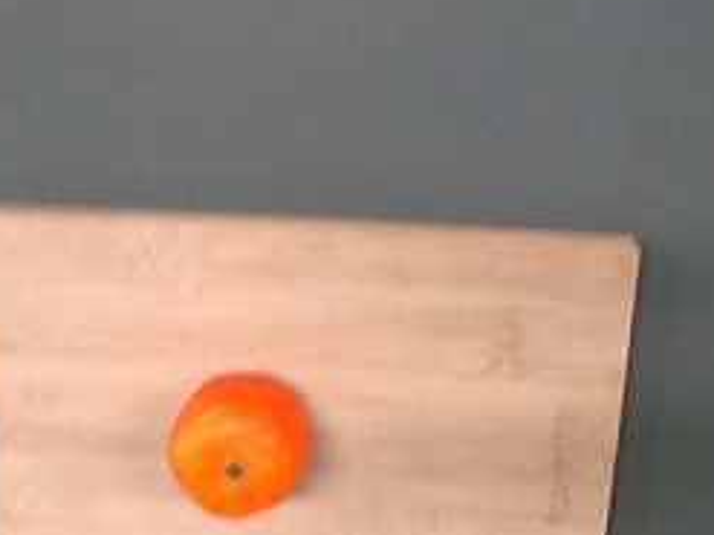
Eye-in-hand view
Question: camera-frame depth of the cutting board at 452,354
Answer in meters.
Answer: Approximately 0.561 meters

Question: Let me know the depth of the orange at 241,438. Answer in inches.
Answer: Approximately 20.7 inches

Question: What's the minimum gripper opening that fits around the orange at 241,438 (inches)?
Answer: Approximately 2.7 inches

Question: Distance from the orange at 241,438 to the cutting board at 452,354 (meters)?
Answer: Approximately 0.115 meters

